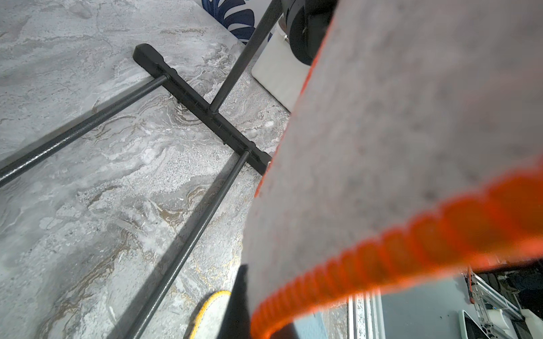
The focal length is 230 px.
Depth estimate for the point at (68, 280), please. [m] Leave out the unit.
0.212
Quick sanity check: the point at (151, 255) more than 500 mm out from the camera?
No
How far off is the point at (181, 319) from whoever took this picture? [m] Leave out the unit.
0.258
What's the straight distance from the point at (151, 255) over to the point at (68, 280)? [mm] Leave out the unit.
73
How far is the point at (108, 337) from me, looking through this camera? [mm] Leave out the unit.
217
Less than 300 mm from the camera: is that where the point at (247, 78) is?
No
